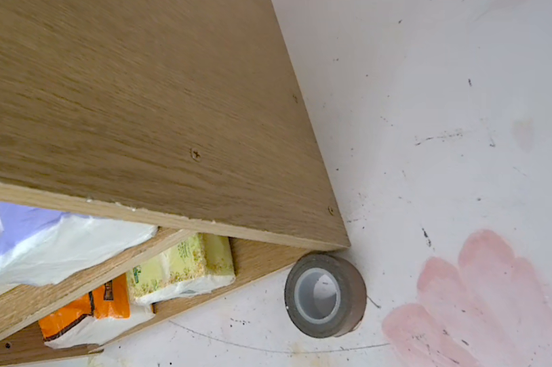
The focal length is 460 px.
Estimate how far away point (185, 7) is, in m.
0.282
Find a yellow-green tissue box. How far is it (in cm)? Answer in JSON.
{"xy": [191, 269], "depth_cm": 35.9}
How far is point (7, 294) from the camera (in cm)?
31.1
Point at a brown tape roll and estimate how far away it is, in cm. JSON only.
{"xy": [322, 286], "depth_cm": 33.7}
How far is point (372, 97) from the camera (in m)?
0.358
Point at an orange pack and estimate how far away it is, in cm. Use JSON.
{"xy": [105, 303], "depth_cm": 39.9}
